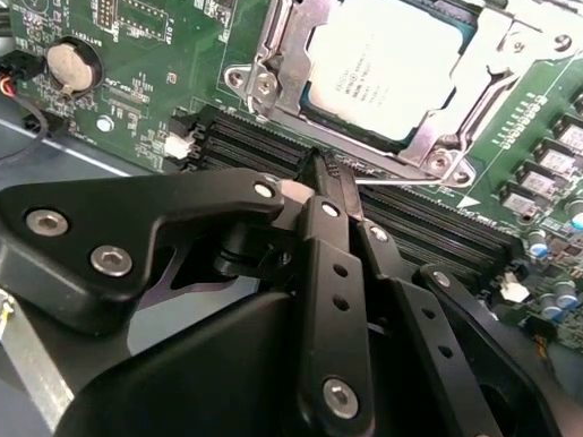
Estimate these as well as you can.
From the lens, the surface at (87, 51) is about 0.178 meters away.
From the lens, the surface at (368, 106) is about 0.157 meters away.
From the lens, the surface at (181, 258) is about 0.104 meters away.
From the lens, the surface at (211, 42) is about 0.165 meters away.
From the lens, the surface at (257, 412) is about 0.066 meters away.
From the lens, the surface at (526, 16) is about 0.132 meters away.
